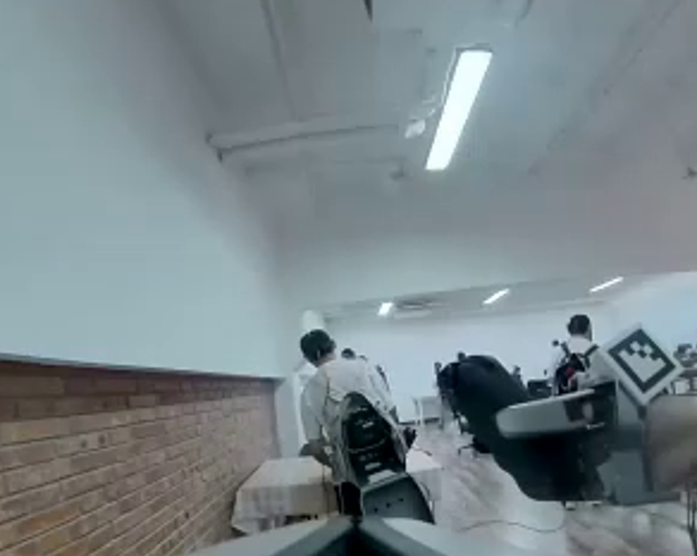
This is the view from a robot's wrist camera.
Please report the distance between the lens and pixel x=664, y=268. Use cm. 372.7 centimeters
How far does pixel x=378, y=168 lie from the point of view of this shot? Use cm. 336.5 centimeters
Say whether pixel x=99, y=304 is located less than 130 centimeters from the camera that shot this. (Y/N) Y
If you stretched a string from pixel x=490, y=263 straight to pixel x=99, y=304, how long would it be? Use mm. 3616 millimeters
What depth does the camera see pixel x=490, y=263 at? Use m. 3.757 meters
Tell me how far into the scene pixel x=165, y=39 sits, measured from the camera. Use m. 1.557 meters
